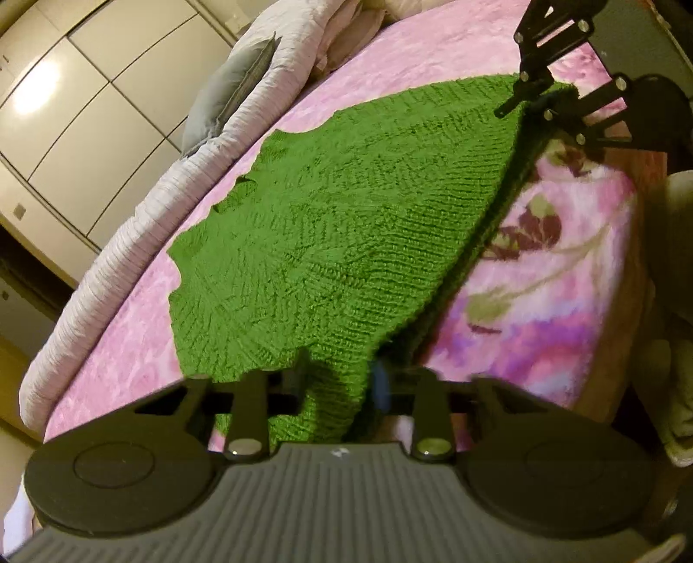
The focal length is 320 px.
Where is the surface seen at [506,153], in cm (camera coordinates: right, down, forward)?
(10.5, -7.8, 17.6)

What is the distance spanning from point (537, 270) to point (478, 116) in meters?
0.154

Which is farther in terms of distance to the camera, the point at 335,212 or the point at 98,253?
the point at 98,253

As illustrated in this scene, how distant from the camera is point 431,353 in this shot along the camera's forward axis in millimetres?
149

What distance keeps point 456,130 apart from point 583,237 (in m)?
0.146

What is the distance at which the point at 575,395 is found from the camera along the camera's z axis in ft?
0.330

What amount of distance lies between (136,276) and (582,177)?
88.5 centimetres

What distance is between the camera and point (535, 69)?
0.150m

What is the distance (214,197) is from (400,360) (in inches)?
26.69

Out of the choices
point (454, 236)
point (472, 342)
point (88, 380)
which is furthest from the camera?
point (88, 380)

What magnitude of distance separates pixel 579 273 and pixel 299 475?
5.89 inches

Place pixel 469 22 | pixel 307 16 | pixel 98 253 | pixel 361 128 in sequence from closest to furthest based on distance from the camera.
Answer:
pixel 361 128 < pixel 469 22 < pixel 307 16 < pixel 98 253

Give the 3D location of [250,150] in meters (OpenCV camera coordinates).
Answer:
(-0.233, -0.327, 0.775)

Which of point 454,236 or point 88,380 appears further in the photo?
point 88,380

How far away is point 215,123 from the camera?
0.785 meters

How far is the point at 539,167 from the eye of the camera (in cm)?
17.2

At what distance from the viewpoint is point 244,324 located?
0.235 meters

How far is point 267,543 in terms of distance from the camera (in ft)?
0.118

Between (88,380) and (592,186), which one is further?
(88,380)

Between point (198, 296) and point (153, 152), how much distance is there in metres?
2.047

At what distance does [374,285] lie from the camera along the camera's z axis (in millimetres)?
177

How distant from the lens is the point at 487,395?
8.0 cm

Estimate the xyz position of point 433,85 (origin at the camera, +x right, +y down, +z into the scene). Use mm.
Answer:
(106, -216, 311)
